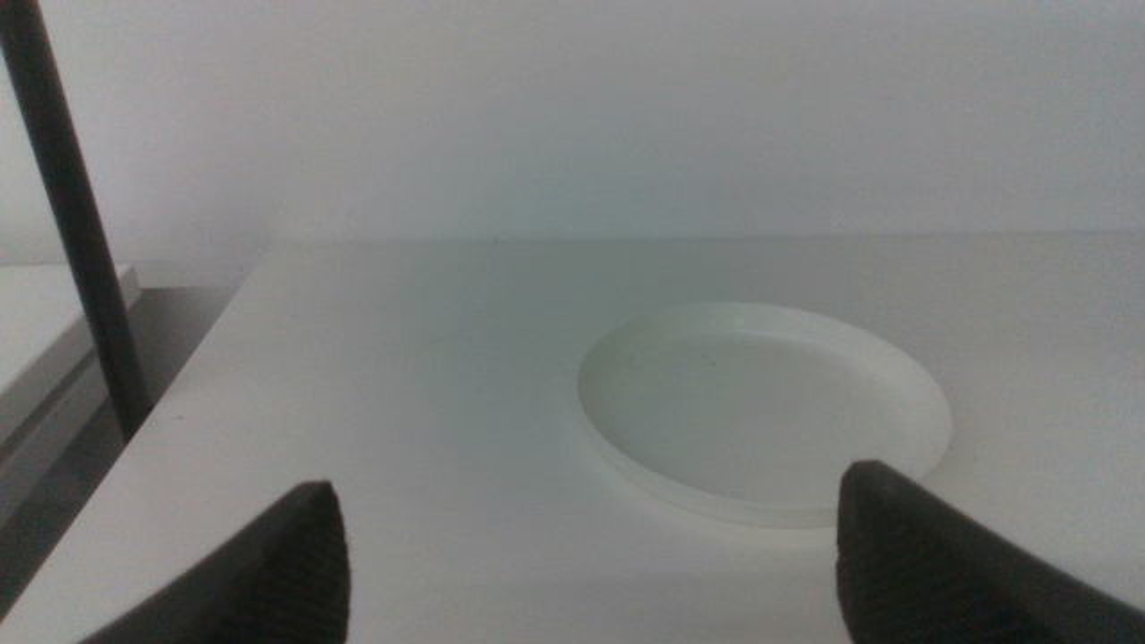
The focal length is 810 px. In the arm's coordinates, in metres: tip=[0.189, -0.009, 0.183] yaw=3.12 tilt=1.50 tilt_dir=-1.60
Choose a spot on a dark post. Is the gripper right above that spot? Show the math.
Dark post: at (29, 59)
Where the gripper would land: below the picture
Error right in the picture ≈ -0.240 m
Error up in the picture ≈ 0.281 m
Picture right, in the arm's axes = (cos(yaw), sin(yaw)) = (cos(3.12), sin(3.12)) = (-1.000, 0.022)
Picture up, in the arm's axes = (-sin(yaw), cos(yaw)) = (-0.022, -1.000)
Move = error right × picture right + error up × picture up = -0.240 × (-1.000, 0.022) + 0.281 × (-0.022, -1.000) = (0.234, -0.286) m
Goal = tip + move = (0.189, -0.009) + (0.234, -0.286) = (0.423, -0.295) m
Length of the move = √(0.234² + (-0.286)²) = 0.370 m
Lined up (within 0.02 m)? 0.370 ≥ 0.02, so no
